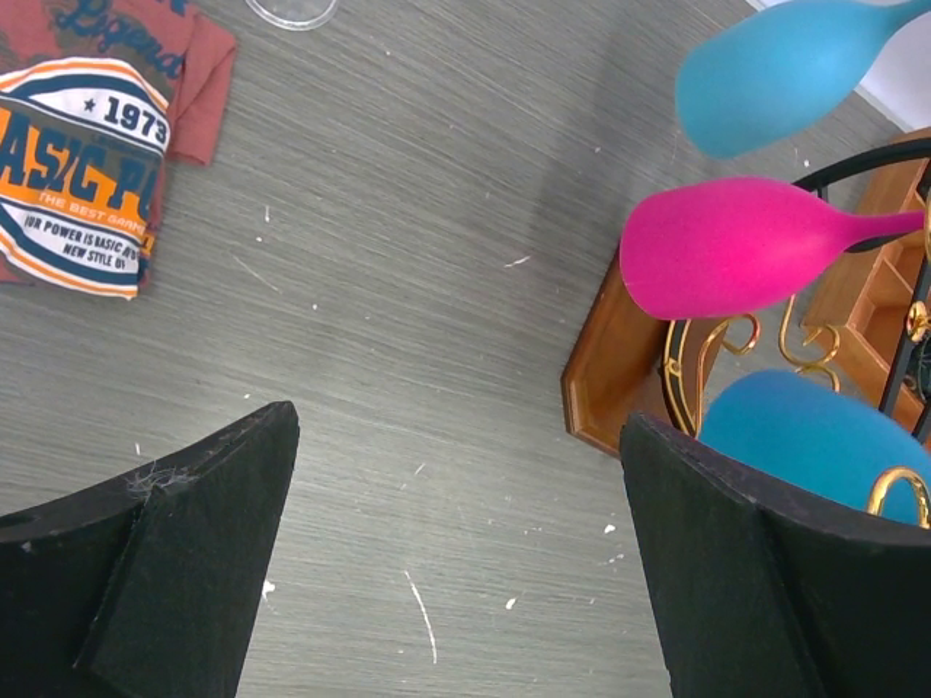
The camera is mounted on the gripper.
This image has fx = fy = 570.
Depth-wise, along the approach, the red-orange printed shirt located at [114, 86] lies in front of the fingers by 8.8 in.
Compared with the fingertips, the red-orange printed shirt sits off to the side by 7.5 in to the left.
